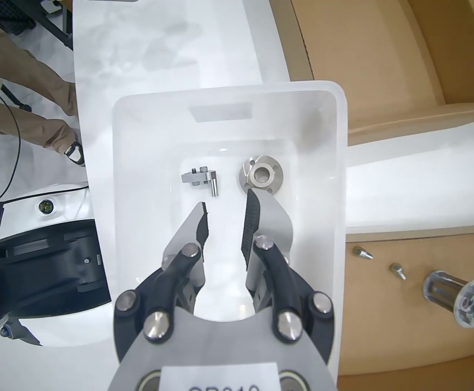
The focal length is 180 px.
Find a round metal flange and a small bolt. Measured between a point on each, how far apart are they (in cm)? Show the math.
Round metal flange: at (260, 171), depth ≈ 22.6 cm
Small bolt: at (395, 268), depth ≈ 21.4 cm
Offset across the image ≈ 21.4 cm
Depth offset = 22.6 − 21.4 = 1.2 cm
Distance = √(offset across the image² + depth offset²) = √(21.4² + 1.2²) = 21.4 cm
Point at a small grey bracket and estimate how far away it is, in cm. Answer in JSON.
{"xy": [203, 175], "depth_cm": 23.5}
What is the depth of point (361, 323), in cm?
22.2
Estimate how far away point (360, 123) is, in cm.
22.5
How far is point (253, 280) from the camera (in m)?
0.087
